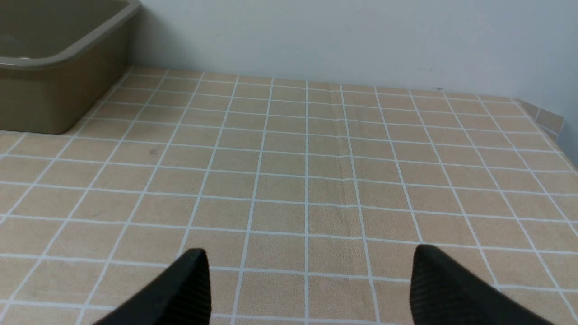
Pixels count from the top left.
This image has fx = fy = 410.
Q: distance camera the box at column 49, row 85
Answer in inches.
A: 15.0 inches.
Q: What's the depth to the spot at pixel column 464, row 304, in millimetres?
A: 87 millimetres.
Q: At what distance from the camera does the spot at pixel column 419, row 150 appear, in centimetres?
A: 45.7 centimetres.
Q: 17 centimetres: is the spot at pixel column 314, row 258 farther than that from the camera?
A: Yes.
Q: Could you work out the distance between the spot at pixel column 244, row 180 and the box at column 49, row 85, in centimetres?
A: 19.9 centimetres.
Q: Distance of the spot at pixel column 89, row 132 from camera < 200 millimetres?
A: No.
